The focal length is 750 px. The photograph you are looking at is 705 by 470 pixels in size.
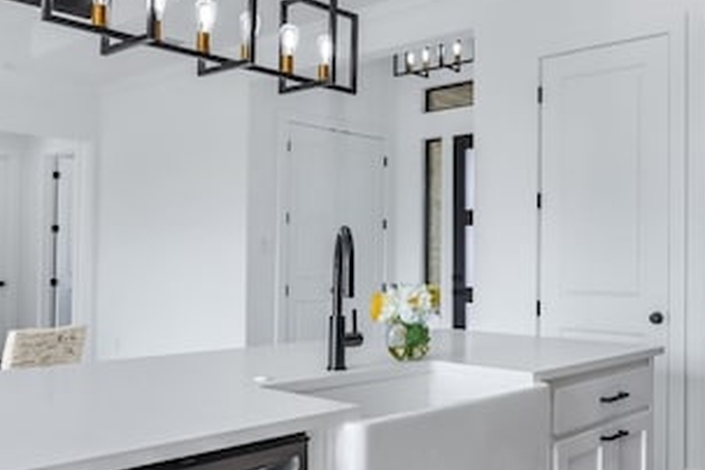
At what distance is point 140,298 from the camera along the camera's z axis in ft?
23.4

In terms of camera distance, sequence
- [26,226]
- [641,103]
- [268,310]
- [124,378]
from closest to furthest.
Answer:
[124,378] < [641,103] < [268,310] < [26,226]

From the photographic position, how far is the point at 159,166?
6978 millimetres

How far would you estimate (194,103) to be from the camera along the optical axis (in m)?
6.64

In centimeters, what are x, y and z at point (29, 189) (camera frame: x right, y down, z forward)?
(-339, -47, 887)

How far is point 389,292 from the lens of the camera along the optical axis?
2.27 m

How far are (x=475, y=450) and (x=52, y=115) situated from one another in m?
6.53

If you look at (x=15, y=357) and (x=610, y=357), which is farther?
(x=15, y=357)

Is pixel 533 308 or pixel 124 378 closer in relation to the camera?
pixel 124 378

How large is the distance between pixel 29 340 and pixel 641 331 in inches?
130

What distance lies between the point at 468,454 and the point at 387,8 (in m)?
4.08

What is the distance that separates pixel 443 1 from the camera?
16.1 ft

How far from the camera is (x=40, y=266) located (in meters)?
8.78

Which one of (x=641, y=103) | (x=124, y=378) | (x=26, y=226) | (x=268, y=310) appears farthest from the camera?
(x=26, y=226)

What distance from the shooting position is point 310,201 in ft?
20.8

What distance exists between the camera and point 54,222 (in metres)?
8.70

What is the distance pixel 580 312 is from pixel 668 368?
1.92 feet

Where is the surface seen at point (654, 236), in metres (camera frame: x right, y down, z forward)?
(1.58, 0.01, 3.72)

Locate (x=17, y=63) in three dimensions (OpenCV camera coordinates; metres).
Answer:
(-2.75, -1.43, 7.00)

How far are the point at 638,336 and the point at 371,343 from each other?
5.75ft

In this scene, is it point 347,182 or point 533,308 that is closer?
point 533,308

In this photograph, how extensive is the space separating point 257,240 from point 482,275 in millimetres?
2201

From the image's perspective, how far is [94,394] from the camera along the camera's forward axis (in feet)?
5.88
